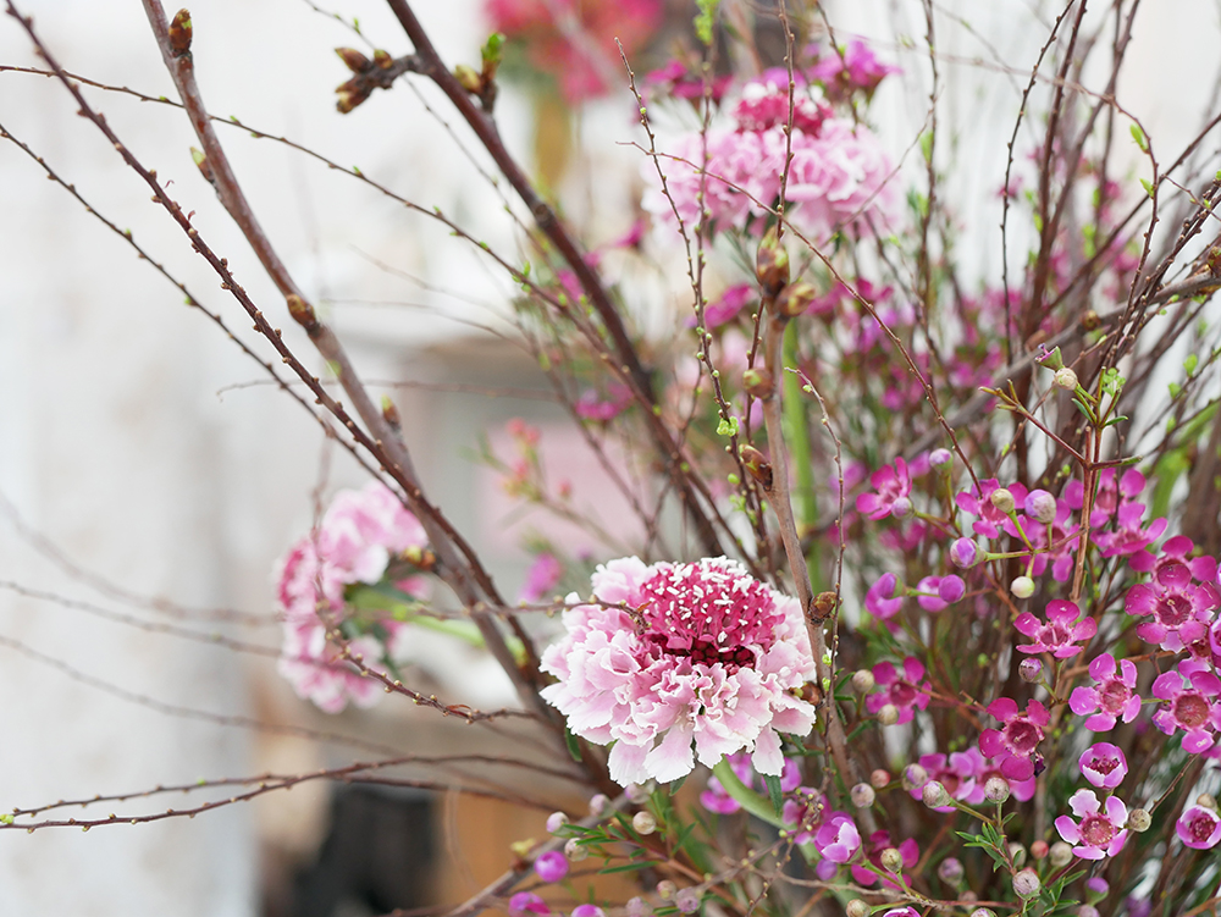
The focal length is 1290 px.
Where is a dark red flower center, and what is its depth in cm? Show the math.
Position in the image: (710, 613)
Edges: (644, 602), (777, 625)
Size in pixels = √((777 − 644)² + (625 − 602)²) = 135 px
Actual size ≈ 3.2 cm
Depth = focal length × actual size / size in pixels = 1290 × 3.2 / 135 = 30.6 cm
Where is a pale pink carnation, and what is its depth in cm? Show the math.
Position in the image: (681, 667)
Edges: (542, 664), (813, 672)
Size in pixels = √((813 − 542)² + (672 − 664)²) = 271 px
Actual size ≈ 6.5 cm
Depth = focal length × actual size / size in pixels = 1290 × 6.5 / 271 = 30.9 cm
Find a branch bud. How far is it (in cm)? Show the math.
Position in the image: (772, 265)
Edges: (772, 227), (772, 298)
Size in pixels = 298 − 227 = 71 px
Actual size ≈ 1.4 cm
Depth = focal length × actual size / size in pixels = 1290 × 1.4 / 71 = 25.4 cm
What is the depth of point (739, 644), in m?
0.305
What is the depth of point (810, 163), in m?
0.373
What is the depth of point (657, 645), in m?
0.306
